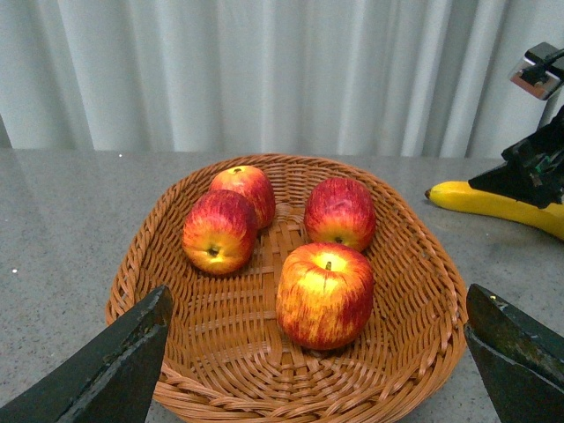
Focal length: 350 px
What's the straight distance from the apple at (323, 295) over to pixel (526, 17)? Reply in plain English.
~60.3 cm
Report the depth difference of pixel (135, 187) with respect to pixel (225, 222). Reply in plain English.
22.5 cm behind.
Which of the two, the apple at (323, 295) or pixel (269, 155), is further from the camera? Reply in plain English.
Looks like pixel (269, 155).
Who's closer to the camera, pixel (251, 360) or pixel (330, 85)? Reply in plain English.
Should be pixel (251, 360).
Is pixel (545, 316) located more distant from the camera compared to pixel (526, 17)? Write 1 for yes and 0 for no.
0
How far is pixel (225, 222) from pixel (269, 155)? Reply in plain English.
Around 17.6 cm, point to point.
